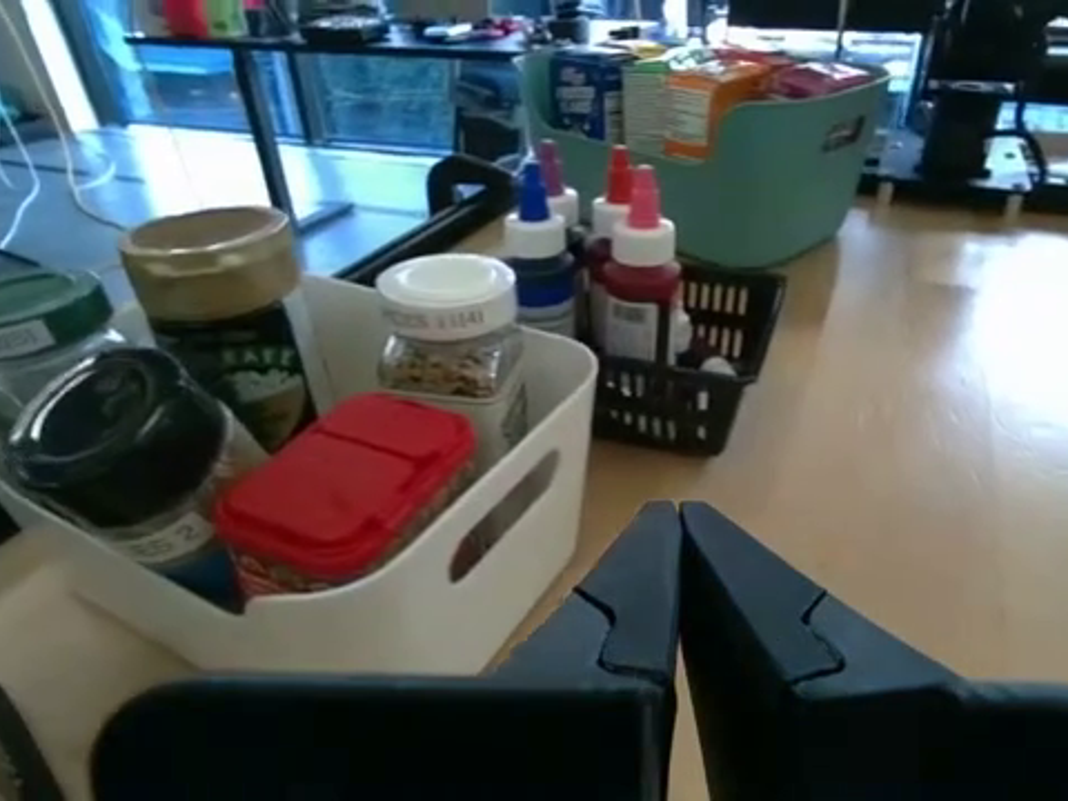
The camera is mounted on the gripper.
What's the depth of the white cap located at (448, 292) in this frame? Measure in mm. Approx. 225 mm
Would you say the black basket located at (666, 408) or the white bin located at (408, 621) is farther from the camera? The black basket
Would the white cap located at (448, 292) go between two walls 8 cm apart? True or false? True
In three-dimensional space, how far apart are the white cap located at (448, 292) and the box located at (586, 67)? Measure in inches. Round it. Approx. 17 in
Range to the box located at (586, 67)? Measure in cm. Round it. Approx. 57 cm
